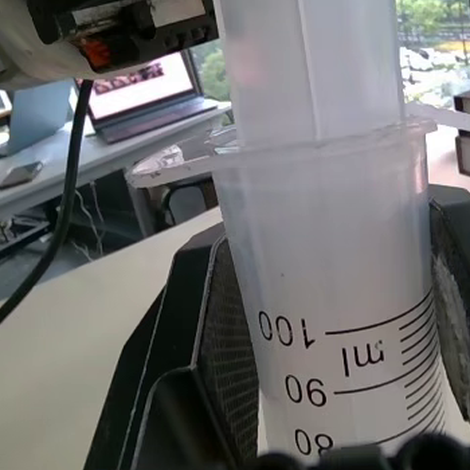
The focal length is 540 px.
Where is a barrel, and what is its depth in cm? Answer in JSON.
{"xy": [331, 267], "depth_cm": 7.6}
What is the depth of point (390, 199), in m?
0.075
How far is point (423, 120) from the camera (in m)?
0.079
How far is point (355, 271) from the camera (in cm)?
7.6
